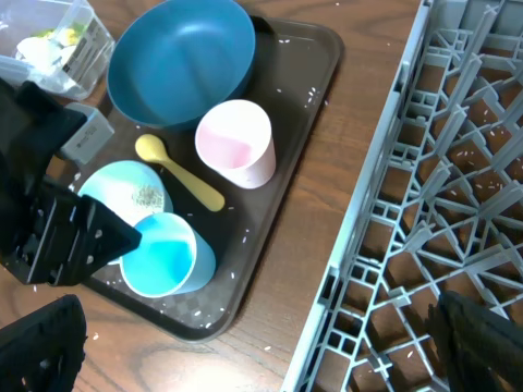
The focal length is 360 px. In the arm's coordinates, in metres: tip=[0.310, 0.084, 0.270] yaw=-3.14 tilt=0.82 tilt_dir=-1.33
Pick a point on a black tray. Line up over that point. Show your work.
Black tray: at (300, 47)
Where the gripper would land: (313, 328)
Gap right in the image ~ -0.007 m
Gap up in the image ~ 0.343 m
Image right, in the arm's axes = (cos(yaw), sin(yaw)) = (cos(-3.14), sin(-3.14)) = (-1.000, -0.002)
Image up, in the arm's axes = (-sin(yaw), cos(yaw)) = (0.002, -1.000)
Move = gap right * image right + gap up * image up = -0.007 * (-1.000, -0.002) + 0.343 * (0.002, -1.000) = (0.008, -0.343) m
Target = tip + move = (0.310, 0.084) + (0.008, -0.343) = (0.318, -0.259) m
Length of the move = sqrt(0.008**2 + (-0.343)**2) = 0.343 m
Lined up to begin with (within 0.02 m)? 0.343 >= 0.02, so no
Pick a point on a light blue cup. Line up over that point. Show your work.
Light blue cup: at (169, 267)
Where the gripper would land: (313, 328)
Gap right in the image ~ -0.154 m
Gap up in the image ~ 0.059 m
Image right, in the arm's axes = (cos(yaw), sin(yaw)) = (cos(-3.14), sin(-3.14)) = (-1.000, -0.002)
Image up, in the arm's axes = (-sin(yaw), cos(yaw)) = (0.002, -1.000)
Move = gap right * image right + gap up * image up = -0.154 * (-1.000, -0.002) + 0.059 * (0.002, -1.000) = (0.154, -0.059) m
Target = tip + move = (0.310, 0.084) + (0.154, -0.059) = (0.464, 0.025) m
Length of the move = sqrt(0.154**2 + (-0.059)**2) = 0.165 m
Lined up to begin with (within 0.02 m)? 0.165 >= 0.02, so no
